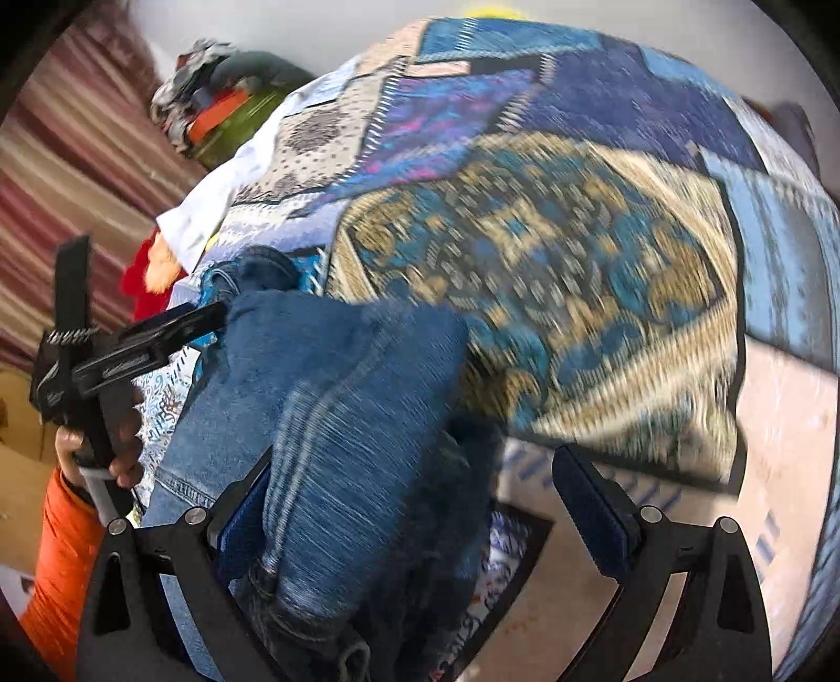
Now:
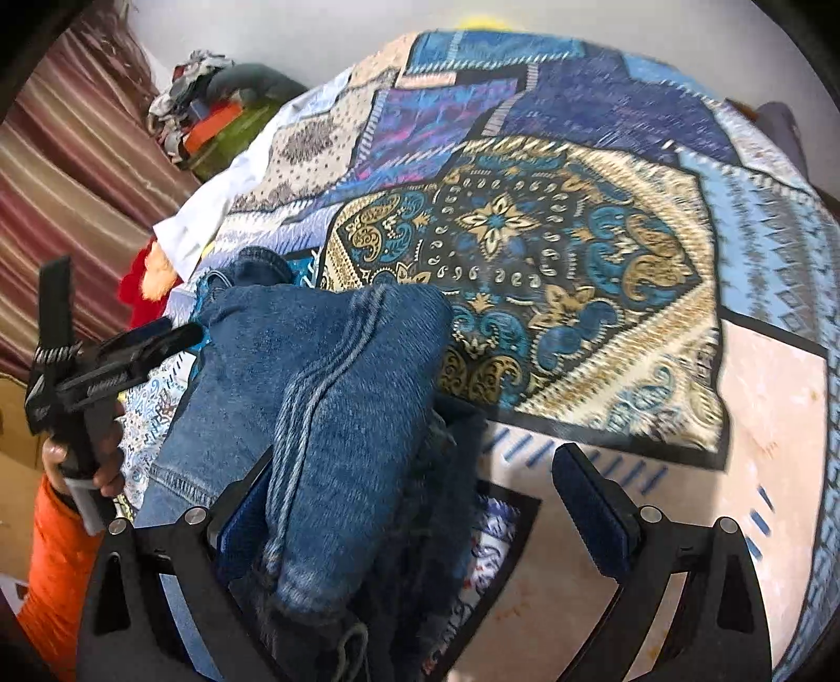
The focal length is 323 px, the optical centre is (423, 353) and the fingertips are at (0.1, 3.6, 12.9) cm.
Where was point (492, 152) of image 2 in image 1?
[509, 148]
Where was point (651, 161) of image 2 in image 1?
[674, 165]
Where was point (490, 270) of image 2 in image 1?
[509, 280]
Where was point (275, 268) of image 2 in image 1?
[280, 267]
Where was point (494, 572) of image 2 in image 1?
[503, 588]
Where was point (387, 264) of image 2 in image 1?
[399, 267]
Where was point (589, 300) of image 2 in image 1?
[611, 314]
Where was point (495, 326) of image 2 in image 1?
[513, 340]
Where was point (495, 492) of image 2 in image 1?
[508, 511]
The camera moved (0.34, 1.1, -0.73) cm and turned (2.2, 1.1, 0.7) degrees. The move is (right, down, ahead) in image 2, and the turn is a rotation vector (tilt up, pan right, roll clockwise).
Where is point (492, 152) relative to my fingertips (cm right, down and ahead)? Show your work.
Same point in image 1: (509, 148)
Lens distortion: noticeable, but triangulation still works here
Without the rotation = (509, 148) rotated by (-2.2, -1.1, -0.7) degrees = (498, 165)
Disparity in y = 165 - 152 = 13 px
Pixels from centre = 165 - 353 = -188 px
Depth = (focal length * move down - pixels from centre * move ahead) / disparity = (323 * 1.1 - (-188) * (-0.73)) / 13 = (355.3 - 137.24) / 13 = 218.06 / 13 = 16.8 cm
Right of the camera ≈ 4.3 cm
Down from the camera ≈ -12.4 cm
Offset = (right, down, depth) - fingertips = (4.3, -12.4, 16.8) - (0.1, 3.6, 12.9) = (4.2, -16.0, 3.9) cm
Between the fingers? no
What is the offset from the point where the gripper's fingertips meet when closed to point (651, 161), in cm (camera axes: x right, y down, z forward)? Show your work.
Same point in image 1: (674, 165)
Lens distortion: too large to triangulate
Estimated depth ≈ 14.0 cm
Right of the camera ≈ 14.6 cm
Down from the camera ≈ -12.3 cm
Offset = (right, down, depth) - fingertips = (14.6, -12.3, 14.0) - (0.1, 3.6, 12.9) = (14.5, -15.9, 1.1) cm
Between the fingers? no
